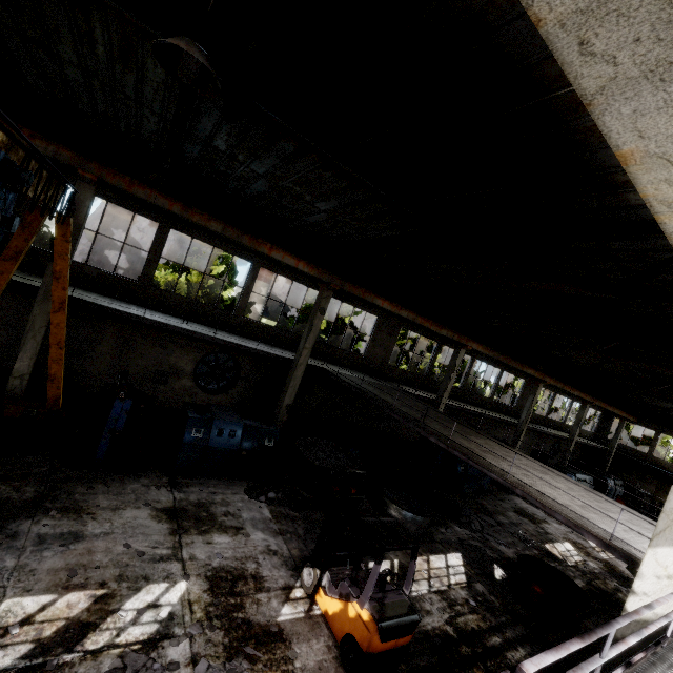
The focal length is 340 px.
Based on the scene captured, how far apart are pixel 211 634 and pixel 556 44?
8.92 metres

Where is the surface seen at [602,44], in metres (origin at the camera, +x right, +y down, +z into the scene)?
(1.31, -1.44, 1.66)

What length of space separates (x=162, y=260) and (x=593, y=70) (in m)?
76.8

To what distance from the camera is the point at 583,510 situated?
7.81 m

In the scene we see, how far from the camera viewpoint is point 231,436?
11.3m

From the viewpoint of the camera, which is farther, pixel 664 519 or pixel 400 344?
pixel 400 344

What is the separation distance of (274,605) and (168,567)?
2.42 meters

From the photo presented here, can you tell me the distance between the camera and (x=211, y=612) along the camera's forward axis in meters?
6.57

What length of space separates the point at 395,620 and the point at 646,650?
4423mm

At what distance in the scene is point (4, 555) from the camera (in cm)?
620

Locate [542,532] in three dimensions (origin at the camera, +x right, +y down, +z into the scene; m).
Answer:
(10.34, 9.86, 16.92)

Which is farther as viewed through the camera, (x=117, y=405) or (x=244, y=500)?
(x=244, y=500)

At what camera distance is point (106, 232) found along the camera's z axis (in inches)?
2596

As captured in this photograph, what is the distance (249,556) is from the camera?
8320 millimetres

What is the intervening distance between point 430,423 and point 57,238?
40.8 ft

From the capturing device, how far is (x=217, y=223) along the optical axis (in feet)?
39.7

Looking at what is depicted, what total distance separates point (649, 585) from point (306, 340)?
39.9ft

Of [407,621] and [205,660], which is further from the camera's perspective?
[407,621]

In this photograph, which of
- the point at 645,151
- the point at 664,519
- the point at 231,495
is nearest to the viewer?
the point at 645,151

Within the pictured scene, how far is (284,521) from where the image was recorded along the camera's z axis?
33.6 feet

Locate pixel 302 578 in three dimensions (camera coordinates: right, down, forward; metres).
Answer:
(-0.82, 5.81, 8.06)

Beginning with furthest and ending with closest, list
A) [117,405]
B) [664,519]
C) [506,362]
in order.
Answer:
1. [506,362]
2. [117,405]
3. [664,519]

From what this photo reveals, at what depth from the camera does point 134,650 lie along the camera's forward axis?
215 inches
